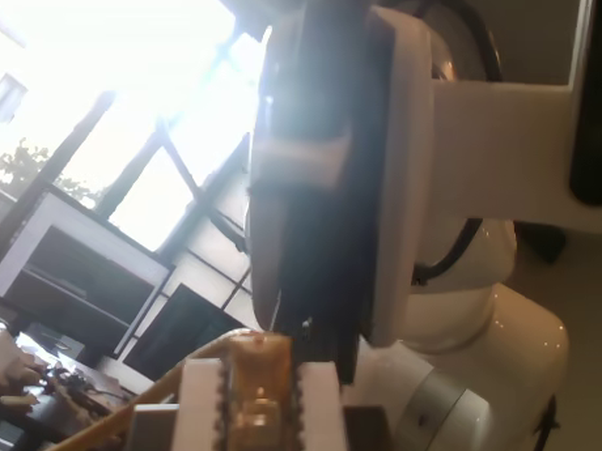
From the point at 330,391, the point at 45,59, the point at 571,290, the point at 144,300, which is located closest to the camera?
the point at 330,391

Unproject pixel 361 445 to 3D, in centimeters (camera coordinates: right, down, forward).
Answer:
(0.9, 3.3, 12.3)

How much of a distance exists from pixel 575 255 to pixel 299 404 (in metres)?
3.35

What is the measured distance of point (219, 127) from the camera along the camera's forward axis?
335.0cm

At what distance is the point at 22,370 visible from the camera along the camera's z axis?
1.84 meters

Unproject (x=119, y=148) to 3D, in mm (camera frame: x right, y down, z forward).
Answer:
(-715, -304, 3122)

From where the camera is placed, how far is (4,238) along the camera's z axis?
81.31 inches

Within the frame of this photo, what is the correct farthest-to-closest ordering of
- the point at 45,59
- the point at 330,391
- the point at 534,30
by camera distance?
the point at 45,59, the point at 534,30, the point at 330,391

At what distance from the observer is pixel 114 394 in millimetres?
2200

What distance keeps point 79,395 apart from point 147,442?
1984mm

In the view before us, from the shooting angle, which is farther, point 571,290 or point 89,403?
point 571,290

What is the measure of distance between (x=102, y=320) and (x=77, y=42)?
124.1cm

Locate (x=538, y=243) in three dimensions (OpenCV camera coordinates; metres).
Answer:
(0.992, 0.075, 3.392)

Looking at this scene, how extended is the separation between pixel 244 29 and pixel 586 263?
64.19 inches

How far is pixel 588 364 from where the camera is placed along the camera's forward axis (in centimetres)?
286.4

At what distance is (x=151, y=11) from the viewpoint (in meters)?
3.02

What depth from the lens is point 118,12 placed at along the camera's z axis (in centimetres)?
298.2

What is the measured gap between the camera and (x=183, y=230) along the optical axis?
3244 millimetres

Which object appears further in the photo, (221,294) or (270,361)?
(221,294)

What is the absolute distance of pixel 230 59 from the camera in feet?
10.72

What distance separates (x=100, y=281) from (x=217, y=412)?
82.34 inches

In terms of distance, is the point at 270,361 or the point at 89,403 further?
the point at 89,403

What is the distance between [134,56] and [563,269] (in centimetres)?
190.8
